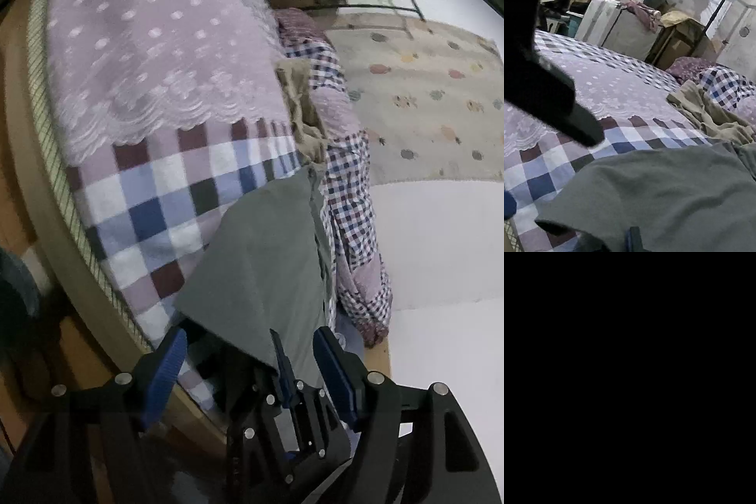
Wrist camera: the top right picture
(1) Tell me the distance from the camera to the bed at (589, 82). Report lengths in inches. Just the number.
Solution: 13.4
(2) Checking: how far is the grey-green garment at (699, 207) from my camera right now? Report lengths in inches. Just the number.
Solution: 7.6
(3) I want to know how far the spot at pixel (538, 204) is from the camera. Report lengths in inches. Just the number.
Solution: 7.2
(4) Which is closer to where the photo was taken from, the spot at pixel (750, 131) or the spot at pixel (626, 145)?
Solution: spot at pixel (626, 145)
(5) The spot at pixel (700, 223) or the spot at pixel (581, 33): which one is farther away from the camera?
Solution: spot at pixel (581, 33)
(6) The spot at pixel (653, 104) — depth? Report lengths in inches. Just the number.
Solution: 15.2
